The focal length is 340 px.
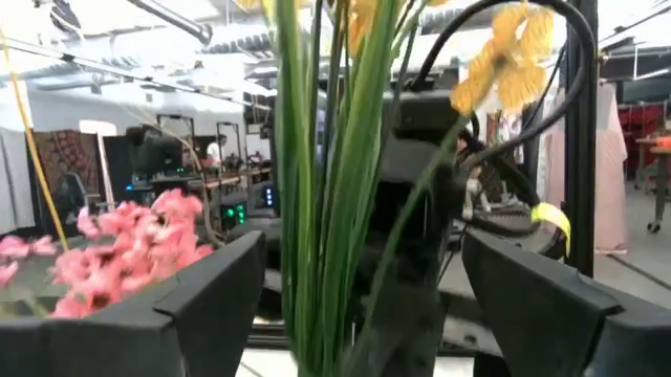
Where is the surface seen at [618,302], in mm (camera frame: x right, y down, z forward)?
(51, 20, 61)

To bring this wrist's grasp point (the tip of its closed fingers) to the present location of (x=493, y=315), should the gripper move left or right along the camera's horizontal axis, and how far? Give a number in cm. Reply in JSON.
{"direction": "right", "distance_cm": 3.4}

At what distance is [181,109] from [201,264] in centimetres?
562.4

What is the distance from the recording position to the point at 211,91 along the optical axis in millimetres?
5105

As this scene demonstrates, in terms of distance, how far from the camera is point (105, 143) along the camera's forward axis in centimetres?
449.7

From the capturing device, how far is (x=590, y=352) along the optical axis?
0.205ft

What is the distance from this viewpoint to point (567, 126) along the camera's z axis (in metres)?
0.590

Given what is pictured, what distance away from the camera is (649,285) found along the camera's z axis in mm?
2853

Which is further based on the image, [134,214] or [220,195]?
[220,195]

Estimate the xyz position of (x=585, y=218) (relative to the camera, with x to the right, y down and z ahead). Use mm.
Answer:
(428, 46, 582)

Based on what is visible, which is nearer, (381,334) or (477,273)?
(477,273)

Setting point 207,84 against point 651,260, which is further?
point 207,84

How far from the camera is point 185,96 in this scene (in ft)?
16.562

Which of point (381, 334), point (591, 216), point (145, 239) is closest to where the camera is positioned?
point (381, 334)

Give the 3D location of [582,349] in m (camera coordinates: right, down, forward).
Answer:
(0.047, 0.030, 0.064)

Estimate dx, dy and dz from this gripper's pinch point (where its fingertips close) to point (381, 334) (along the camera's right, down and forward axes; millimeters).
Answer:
(9, 46, 45)

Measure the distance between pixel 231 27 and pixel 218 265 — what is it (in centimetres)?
486.9

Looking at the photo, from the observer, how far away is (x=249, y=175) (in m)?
5.353

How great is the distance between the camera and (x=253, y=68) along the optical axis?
5188 millimetres

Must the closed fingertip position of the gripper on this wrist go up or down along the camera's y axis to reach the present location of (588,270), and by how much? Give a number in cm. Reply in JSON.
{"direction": "down", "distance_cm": 12.0}

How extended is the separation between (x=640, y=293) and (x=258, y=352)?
3.333m

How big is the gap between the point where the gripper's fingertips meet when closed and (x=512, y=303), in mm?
43

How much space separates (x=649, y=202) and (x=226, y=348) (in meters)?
6.867

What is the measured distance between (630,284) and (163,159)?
200.64 inches

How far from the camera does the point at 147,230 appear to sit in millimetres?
227

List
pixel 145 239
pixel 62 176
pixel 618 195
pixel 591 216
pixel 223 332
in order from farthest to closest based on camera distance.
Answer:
pixel 62 176, pixel 618 195, pixel 591 216, pixel 145 239, pixel 223 332
